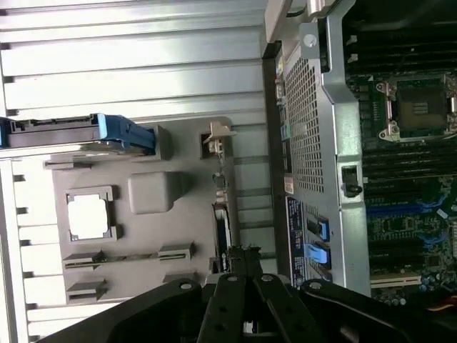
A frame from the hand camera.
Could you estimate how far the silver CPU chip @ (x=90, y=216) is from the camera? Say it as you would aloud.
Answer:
thirty-two centimetres
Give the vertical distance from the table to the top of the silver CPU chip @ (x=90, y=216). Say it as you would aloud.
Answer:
two centimetres
